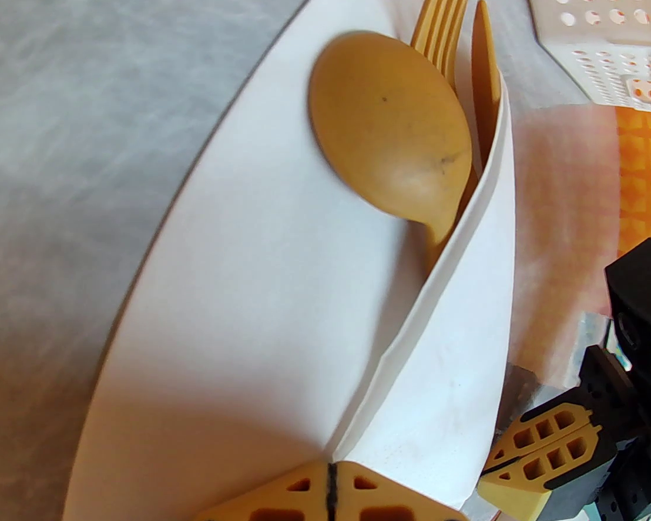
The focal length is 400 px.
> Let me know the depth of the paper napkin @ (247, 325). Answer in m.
From the viewpoint of this photo, the paper napkin @ (247, 325) is 0.071 metres away.
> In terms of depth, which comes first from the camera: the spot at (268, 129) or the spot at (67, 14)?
The nearer to the camera, of the spot at (268, 129) and the spot at (67, 14), is the spot at (67, 14).
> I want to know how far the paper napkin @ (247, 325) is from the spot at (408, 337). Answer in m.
Going straight from the paper napkin @ (247, 325) to the spot at (408, 337) covers 0.043 metres.
